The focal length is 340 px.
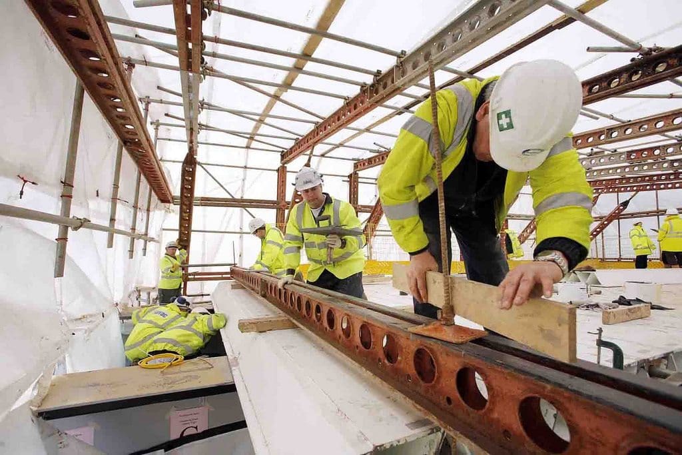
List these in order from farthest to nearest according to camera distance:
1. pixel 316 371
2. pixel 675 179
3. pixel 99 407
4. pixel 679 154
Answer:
1. pixel 675 179
2. pixel 679 154
3. pixel 99 407
4. pixel 316 371

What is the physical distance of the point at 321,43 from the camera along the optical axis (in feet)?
15.1

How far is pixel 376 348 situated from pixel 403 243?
1.54 feet

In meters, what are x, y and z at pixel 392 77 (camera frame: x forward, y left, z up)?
(4.62, -0.70, 2.03)

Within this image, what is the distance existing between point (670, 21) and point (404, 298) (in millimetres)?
4635

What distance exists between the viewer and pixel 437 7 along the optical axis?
147 inches

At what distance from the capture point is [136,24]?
3.64 metres

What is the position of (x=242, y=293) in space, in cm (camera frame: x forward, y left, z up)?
(457, 133, -89)

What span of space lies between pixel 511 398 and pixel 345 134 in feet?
27.8

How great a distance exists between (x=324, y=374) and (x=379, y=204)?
379 inches

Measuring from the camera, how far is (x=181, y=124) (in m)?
7.98

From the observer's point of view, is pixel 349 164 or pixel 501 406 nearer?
pixel 501 406

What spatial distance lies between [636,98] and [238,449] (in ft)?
25.6

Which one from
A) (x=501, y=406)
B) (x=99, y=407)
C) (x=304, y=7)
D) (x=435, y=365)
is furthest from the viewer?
(x=304, y=7)

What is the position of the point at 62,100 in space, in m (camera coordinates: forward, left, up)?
(2.51, 2.05, 0.93)

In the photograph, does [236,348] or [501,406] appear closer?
[501,406]

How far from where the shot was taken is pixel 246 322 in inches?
83.1

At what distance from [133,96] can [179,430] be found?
10.3 ft

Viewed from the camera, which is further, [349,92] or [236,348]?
[349,92]

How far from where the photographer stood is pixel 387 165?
1538mm

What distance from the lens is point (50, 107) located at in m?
2.30

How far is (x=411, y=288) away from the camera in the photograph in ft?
4.58

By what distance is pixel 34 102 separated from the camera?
6.86 feet
